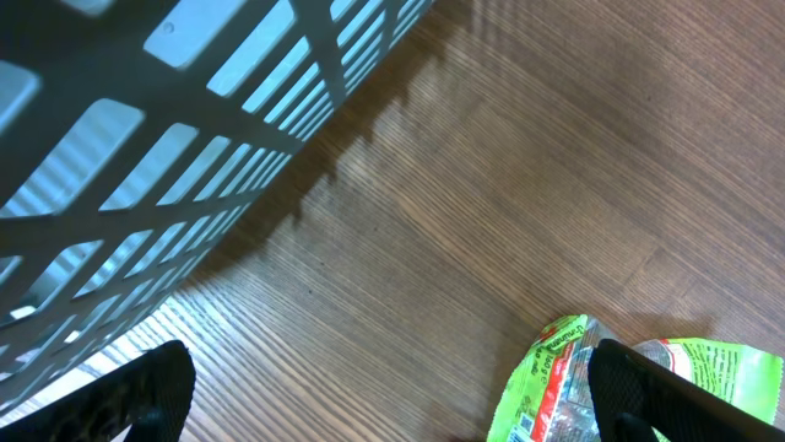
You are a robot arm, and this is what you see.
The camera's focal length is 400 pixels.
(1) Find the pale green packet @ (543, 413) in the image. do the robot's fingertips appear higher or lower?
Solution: higher
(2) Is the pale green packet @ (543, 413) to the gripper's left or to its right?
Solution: right
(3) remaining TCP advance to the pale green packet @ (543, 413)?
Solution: 105 millimetres
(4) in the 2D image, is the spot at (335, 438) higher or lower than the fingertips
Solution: lower
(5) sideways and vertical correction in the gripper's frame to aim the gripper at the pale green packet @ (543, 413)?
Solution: right by 98 millimetres; down by 151 millimetres
